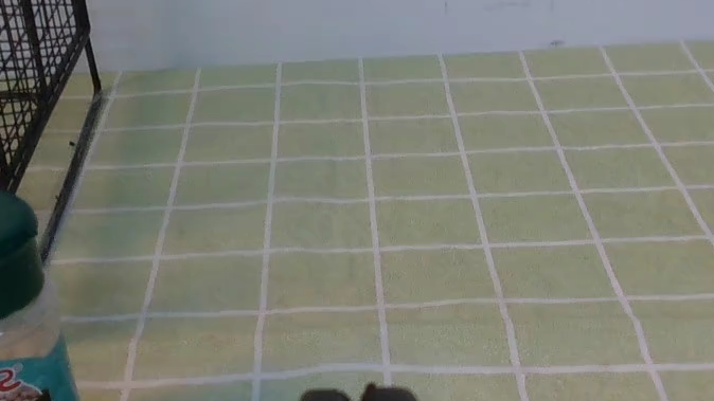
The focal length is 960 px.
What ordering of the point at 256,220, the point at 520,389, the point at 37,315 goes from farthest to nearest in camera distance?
the point at 256,220 > the point at 520,389 > the point at 37,315

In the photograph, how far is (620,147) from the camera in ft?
1.569

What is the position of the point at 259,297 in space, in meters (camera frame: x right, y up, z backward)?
(-0.040, -0.040, -0.389)

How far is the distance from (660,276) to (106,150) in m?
0.277

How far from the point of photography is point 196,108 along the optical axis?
1.729 ft

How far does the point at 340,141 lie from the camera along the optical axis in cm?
49.3

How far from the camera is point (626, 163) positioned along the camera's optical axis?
0.467 meters

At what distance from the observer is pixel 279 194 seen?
0.454 metres

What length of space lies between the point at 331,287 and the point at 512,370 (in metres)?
0.084

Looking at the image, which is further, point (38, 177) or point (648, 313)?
point (38, 177)

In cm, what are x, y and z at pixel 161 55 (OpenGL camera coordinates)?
(-11.6, 8.6, -56.8)

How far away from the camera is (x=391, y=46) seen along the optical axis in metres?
0.572

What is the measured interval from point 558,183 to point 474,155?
1.82 inches

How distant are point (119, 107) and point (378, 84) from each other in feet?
0.478

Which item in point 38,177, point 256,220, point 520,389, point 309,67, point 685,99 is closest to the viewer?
point 520,389

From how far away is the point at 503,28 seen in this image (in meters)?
0.568

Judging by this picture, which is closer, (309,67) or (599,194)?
(599,194)

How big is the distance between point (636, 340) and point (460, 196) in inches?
4.56

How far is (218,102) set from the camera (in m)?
0.533

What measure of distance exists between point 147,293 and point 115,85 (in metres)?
0.200

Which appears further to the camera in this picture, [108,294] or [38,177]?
[38,177]

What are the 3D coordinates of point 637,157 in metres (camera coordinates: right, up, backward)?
(0.136, 0.021, -0.472)

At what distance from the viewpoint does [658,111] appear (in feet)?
1.664
